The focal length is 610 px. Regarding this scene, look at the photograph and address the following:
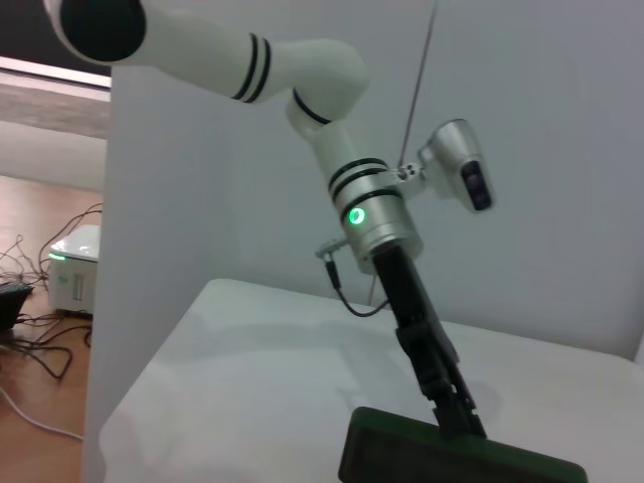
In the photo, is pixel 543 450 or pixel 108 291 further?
pixel 108 291

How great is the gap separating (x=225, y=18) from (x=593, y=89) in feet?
1.518

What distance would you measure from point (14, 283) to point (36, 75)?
3396mm

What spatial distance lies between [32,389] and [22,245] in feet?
3.936

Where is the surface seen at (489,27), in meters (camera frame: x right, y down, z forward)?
(0.195, -0.264, 0.747)

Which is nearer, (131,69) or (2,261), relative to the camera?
(131,69)

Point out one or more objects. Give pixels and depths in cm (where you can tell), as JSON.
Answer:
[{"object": "case", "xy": [444, 458]}, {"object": "small white box", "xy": [74, 266], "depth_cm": 218.7}]

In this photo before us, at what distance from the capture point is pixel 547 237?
2.705 ft

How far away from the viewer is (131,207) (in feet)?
2.724

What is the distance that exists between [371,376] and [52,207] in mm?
3165

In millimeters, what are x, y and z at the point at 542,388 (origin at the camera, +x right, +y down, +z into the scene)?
(246, 166, 706)

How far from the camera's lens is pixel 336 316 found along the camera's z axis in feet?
2.596

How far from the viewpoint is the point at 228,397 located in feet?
1.828

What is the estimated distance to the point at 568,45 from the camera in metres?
0.752

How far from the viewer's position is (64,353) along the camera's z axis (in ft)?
6.705

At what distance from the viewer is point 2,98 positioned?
4867 mm

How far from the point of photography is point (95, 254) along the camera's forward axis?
221.4 cm

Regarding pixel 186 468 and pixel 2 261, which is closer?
pixel 186 468
